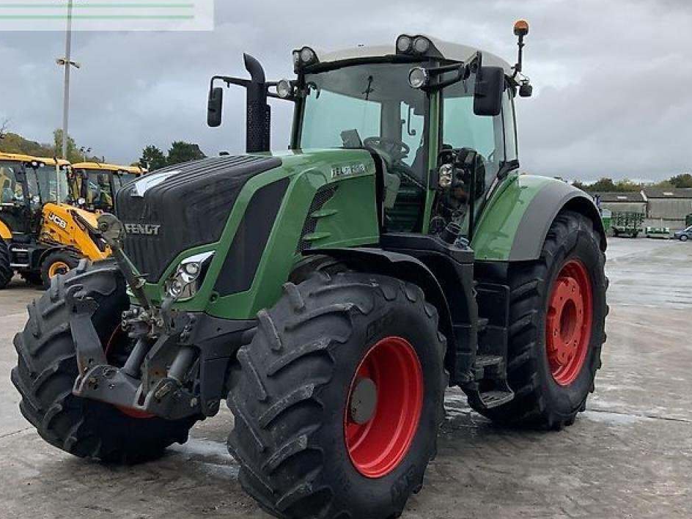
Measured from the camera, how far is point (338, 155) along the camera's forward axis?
420cm

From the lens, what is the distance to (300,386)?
3204 mm

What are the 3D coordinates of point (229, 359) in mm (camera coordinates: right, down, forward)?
(-513, 440, 3641)

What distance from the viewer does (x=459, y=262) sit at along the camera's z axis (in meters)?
4.37

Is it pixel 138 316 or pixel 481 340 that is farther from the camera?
pixel 481 340

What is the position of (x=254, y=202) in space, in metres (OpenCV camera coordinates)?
(-0.41, -0.25, 3.72)

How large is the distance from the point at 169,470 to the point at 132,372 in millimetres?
953

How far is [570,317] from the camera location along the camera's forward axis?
5755 mm

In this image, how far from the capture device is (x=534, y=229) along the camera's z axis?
501 cm

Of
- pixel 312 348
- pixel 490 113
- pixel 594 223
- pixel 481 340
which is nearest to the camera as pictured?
pixel 312 348

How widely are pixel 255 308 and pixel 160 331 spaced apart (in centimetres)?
42

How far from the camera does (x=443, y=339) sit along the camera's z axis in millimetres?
3931

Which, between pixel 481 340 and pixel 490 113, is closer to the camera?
pixel 490 113

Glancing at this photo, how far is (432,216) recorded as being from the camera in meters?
4.74

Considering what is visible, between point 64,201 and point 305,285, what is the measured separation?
40.0 ft

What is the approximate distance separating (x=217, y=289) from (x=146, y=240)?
441 millimetres

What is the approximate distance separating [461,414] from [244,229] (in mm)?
2667

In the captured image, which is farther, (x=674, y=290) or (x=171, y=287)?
(x=674, y=290)

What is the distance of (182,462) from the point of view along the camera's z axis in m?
4.57

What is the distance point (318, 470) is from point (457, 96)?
2.57 metres

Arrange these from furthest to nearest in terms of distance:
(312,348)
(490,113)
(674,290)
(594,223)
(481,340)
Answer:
1. (674,290)
2. (594,223)
3. (481,340)
4. (490,113)
5. (312,348)

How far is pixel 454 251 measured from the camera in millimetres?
4369

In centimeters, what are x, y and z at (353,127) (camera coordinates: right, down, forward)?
(5, -77, 485)
